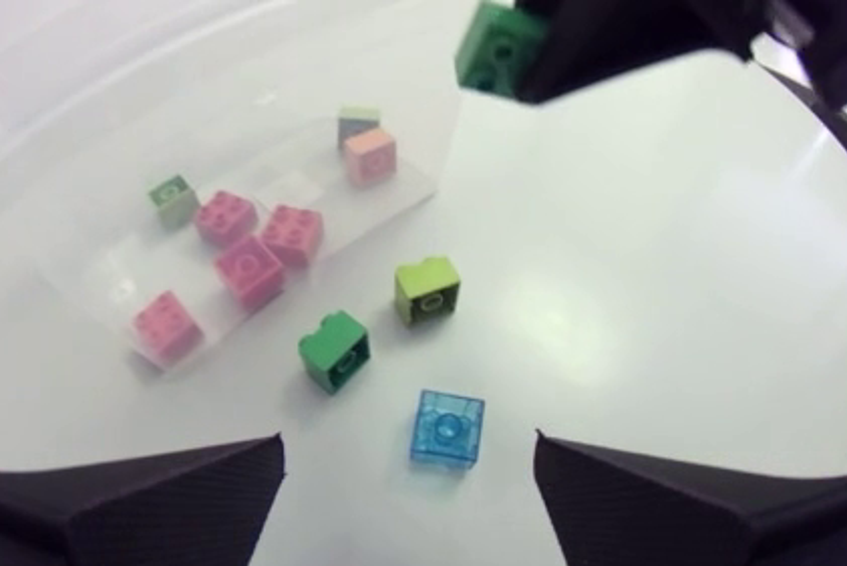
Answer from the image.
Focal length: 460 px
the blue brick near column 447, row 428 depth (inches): 8.5
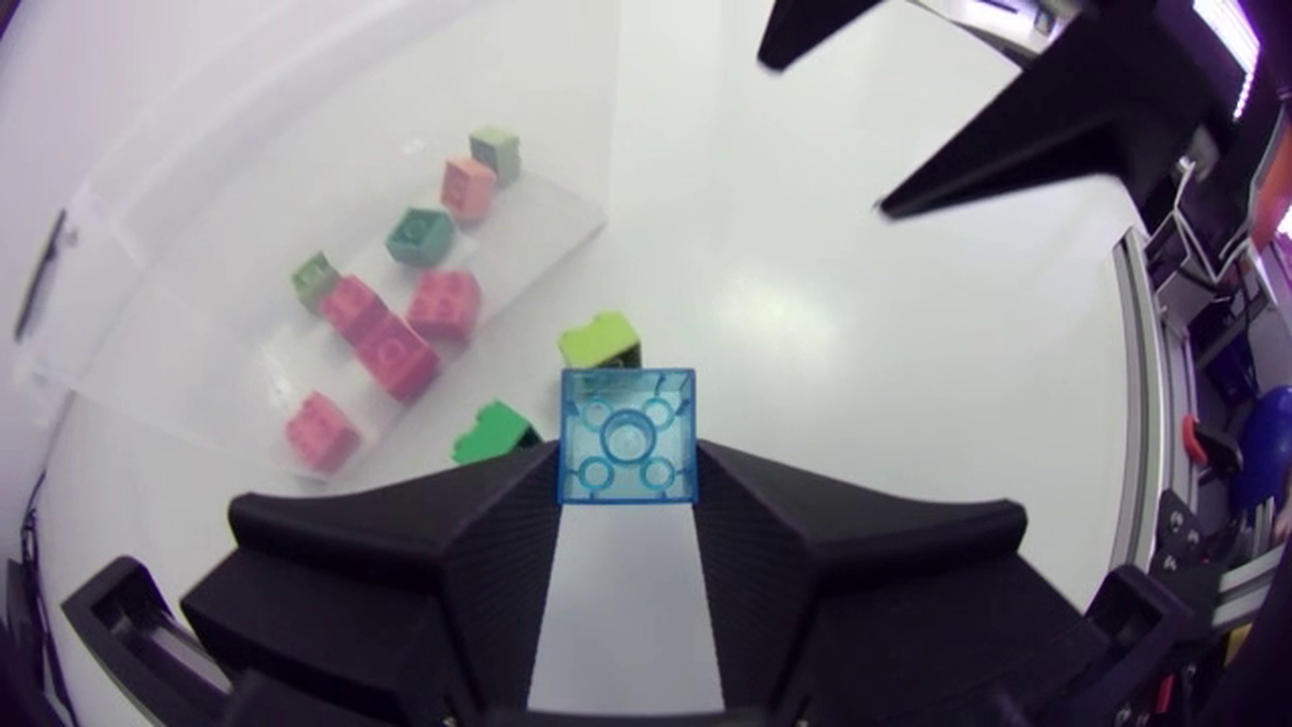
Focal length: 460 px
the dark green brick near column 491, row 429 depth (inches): 7.0
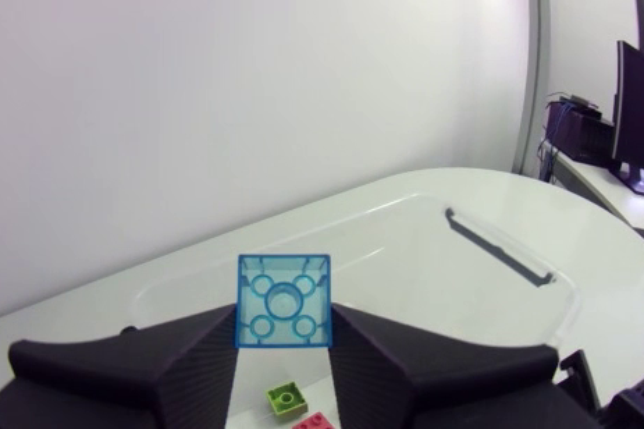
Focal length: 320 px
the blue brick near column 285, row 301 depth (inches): 4.1
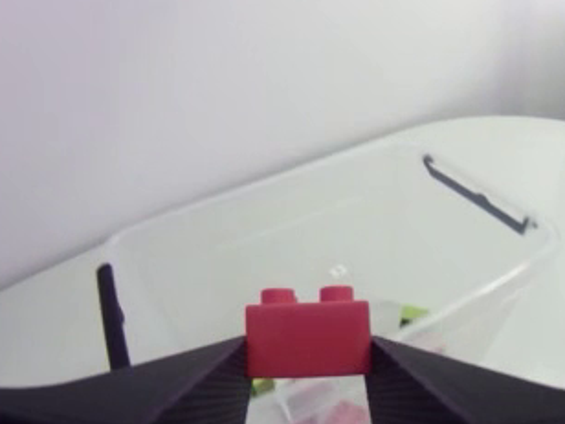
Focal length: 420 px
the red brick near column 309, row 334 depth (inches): 4.1
